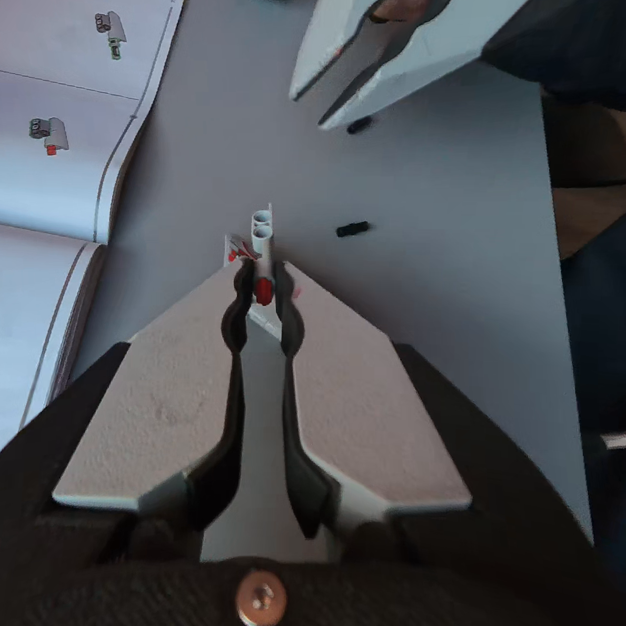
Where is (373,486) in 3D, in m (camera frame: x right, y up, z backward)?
(0.009, -0.027, -0.068)

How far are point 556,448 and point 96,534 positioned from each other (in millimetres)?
197

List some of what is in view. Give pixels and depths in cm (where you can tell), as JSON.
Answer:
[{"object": "grey table", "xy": [444, 290], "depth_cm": 21.7}, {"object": "red axle", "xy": [262, 289], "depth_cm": 13.7}, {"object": "black pin", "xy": [358, 125]}]

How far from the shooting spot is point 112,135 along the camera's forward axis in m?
0.19

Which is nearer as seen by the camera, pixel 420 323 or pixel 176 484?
pixel 176 484

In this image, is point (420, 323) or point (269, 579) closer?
point (269, 579)

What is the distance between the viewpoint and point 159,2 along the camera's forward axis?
0.24 metres

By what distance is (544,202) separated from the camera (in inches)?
10.25

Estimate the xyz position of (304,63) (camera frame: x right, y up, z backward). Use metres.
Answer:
(-0.004, 0.090, -0.151)

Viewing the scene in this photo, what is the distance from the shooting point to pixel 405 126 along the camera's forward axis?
257mm

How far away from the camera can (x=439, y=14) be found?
153 millimetres

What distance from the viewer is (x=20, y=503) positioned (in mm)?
60

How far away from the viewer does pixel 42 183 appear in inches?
6.46

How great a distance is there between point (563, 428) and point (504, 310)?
0.190 ft

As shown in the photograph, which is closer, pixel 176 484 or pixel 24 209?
pixel 176 484

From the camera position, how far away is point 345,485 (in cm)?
6.8

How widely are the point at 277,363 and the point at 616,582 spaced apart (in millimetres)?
194

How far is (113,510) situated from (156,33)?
26.6cm
